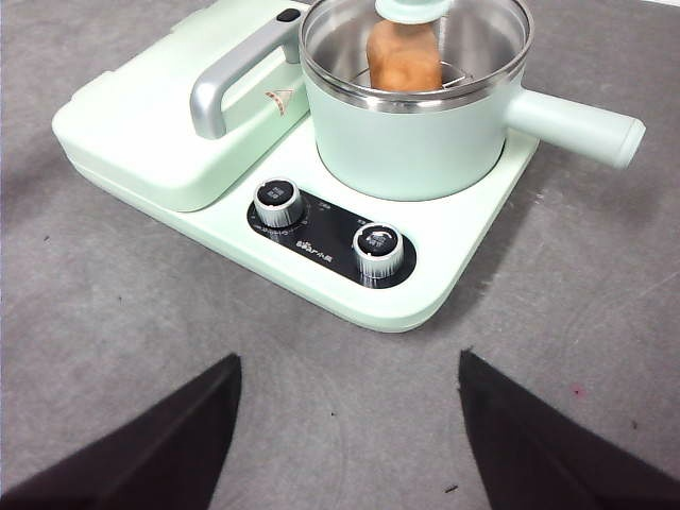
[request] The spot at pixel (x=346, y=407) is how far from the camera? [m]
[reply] 0.323 meters
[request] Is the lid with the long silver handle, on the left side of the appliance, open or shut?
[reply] Shut
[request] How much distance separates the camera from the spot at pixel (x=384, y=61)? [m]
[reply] 0.332 meters
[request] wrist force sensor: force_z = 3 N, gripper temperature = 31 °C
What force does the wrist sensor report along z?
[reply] 3 N
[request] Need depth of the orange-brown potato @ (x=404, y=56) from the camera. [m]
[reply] 0.325 meters
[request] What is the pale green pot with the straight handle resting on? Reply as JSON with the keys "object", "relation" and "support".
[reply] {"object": "pale green pot", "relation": "on", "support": "pale green cooking appliance with two knobs"}
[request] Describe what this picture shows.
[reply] A pale green two-part cooking appliance with a pot, a lidded section and two control knobs sits on a grey surface, with a pair of dark gripper fingers in the foreground.
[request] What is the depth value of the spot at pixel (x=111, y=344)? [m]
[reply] 0.365 meters
